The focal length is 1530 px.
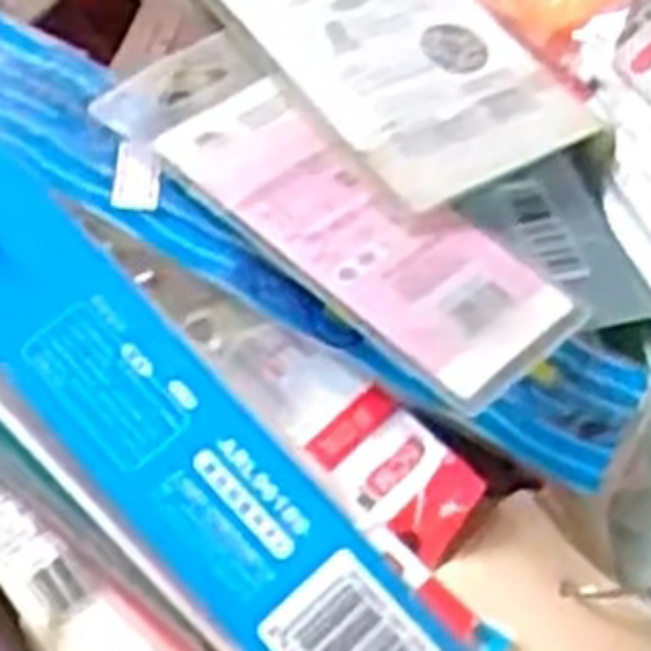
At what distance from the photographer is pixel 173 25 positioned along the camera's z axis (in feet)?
1.636

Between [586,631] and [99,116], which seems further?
[99,116]

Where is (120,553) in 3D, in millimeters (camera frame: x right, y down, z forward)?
(-51, 57, 394)

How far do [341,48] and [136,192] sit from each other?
0.278 ft

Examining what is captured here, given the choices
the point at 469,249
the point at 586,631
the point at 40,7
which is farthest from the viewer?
the point at 40,7

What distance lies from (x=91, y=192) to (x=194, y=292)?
1.64 inches

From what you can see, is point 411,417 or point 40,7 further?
point 40,7

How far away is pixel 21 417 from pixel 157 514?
4.5 cm

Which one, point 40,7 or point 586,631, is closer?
point 586,631

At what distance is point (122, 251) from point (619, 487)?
15.2 centimetres

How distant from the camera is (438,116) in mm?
463

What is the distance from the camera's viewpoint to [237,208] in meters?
0.428

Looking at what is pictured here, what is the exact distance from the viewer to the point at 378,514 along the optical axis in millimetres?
411

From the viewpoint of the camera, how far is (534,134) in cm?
46.8

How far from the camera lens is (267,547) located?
39.5cm

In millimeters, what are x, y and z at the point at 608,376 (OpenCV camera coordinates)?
(80, 14, 430)

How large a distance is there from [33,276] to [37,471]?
53 millimetres

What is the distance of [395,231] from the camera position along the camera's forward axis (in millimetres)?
433

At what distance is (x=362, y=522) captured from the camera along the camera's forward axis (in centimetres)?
40.7

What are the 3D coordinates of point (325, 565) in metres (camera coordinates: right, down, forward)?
(0.000, 0.060, 0.392)

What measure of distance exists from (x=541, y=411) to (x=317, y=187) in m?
0.090

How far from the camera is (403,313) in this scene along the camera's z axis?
0.414 metres

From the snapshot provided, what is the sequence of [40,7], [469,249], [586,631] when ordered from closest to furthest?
[586,631]
[469,249]
[40,7]
